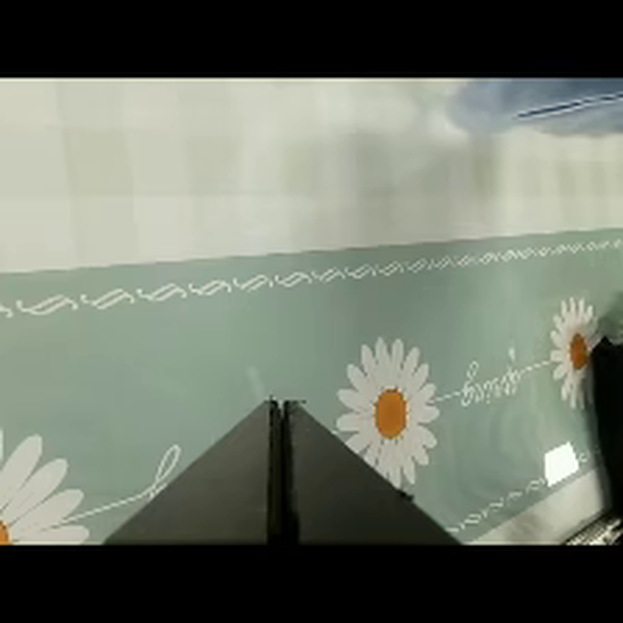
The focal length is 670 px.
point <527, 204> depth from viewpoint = 65 centimeters
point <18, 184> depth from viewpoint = 34 centimeters
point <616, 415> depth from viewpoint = 70 centimeters
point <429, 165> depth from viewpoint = 56 centimeters
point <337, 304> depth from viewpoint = 48 centimeters
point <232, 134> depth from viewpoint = 43 centimeters
